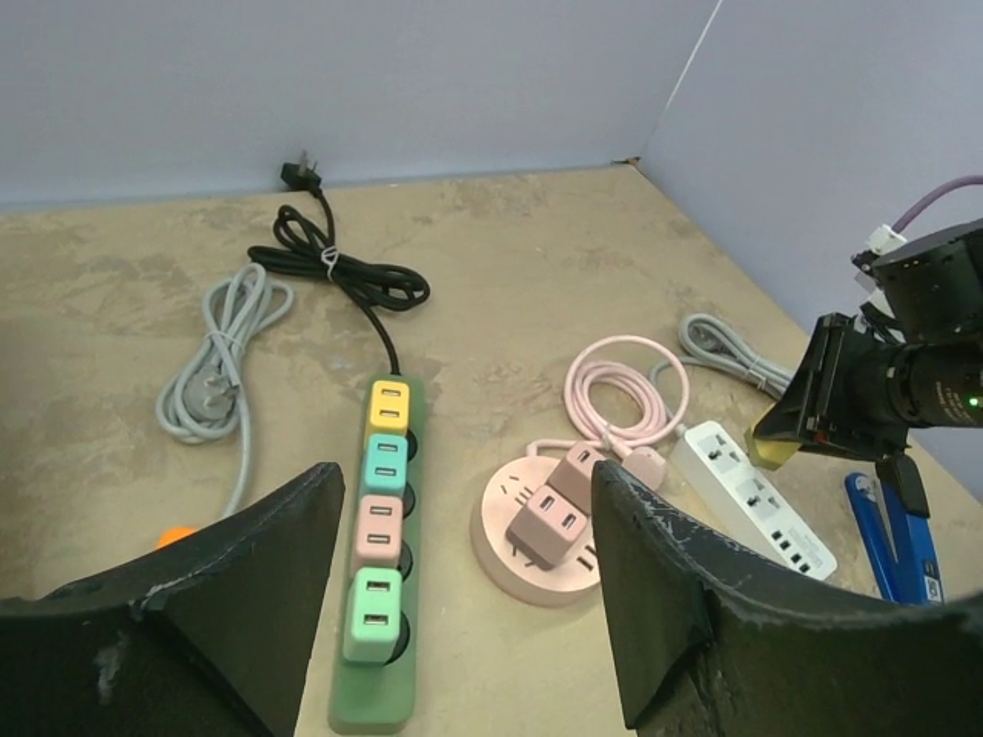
Q1. Not the length, the width: how wide is the plug located at (547, 525)?
(A) 11.4 cm (B) 6.8 cm (C) 4.1 cm
A1. C

Q2. What's the range from the camera to the plug located at (547, 525)?
(A) 54.1 cm (B) 38.2 cm
A2. B

